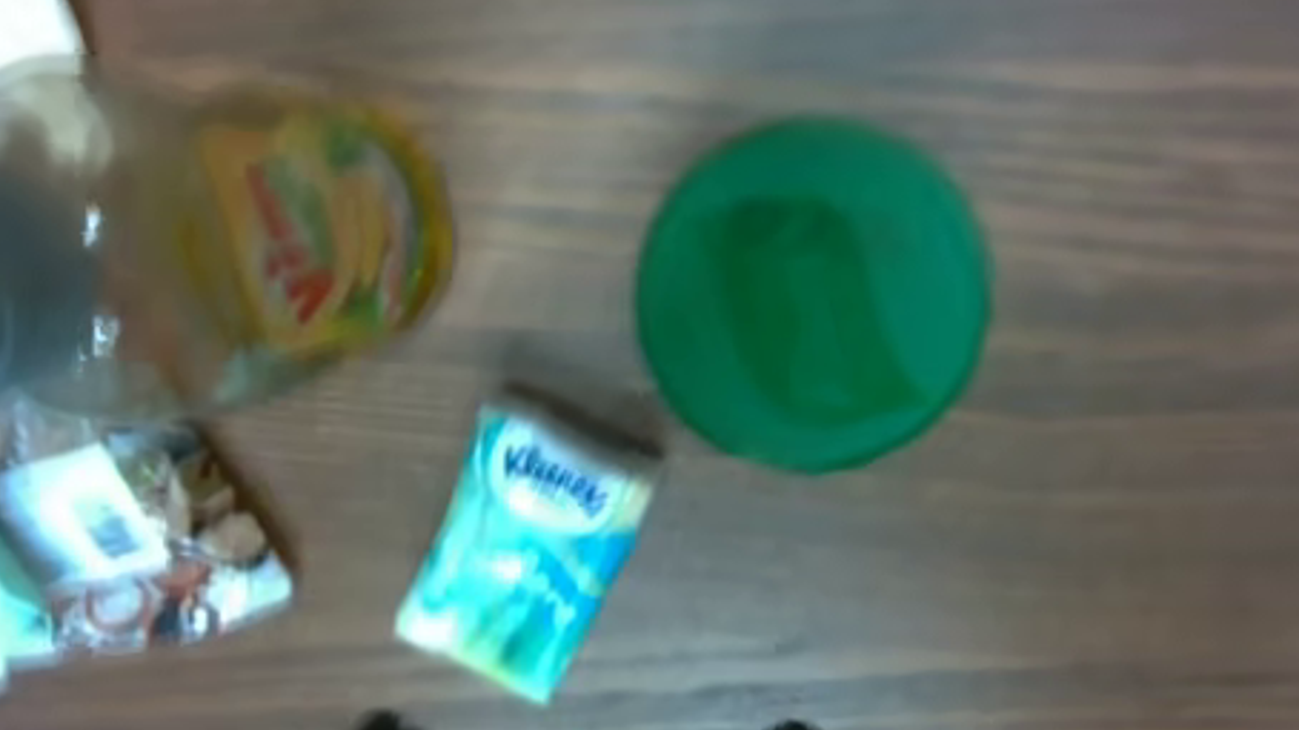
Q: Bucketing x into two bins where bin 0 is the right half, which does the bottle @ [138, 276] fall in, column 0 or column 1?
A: column 1
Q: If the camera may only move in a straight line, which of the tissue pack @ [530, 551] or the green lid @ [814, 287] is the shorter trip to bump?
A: the green lid
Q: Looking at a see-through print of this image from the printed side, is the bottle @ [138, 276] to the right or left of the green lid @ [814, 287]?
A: left
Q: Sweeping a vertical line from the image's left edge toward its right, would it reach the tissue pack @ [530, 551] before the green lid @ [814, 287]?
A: yes
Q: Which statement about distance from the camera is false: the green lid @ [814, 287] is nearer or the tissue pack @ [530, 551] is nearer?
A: the tissue pack is nearer
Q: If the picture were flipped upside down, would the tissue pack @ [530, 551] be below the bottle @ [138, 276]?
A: no
